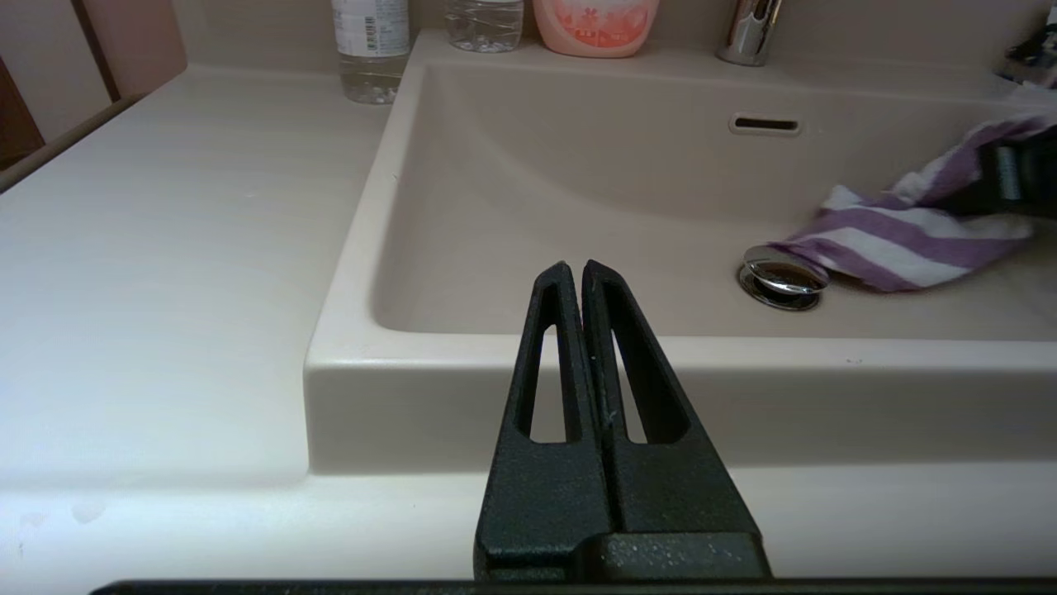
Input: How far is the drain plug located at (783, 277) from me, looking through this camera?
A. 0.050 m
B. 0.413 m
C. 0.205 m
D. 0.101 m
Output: B
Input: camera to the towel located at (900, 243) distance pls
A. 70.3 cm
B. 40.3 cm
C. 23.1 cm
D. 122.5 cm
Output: B
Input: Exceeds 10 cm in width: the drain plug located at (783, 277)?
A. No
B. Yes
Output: A
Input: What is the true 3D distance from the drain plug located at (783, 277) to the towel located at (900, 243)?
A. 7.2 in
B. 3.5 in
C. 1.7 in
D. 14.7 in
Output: B
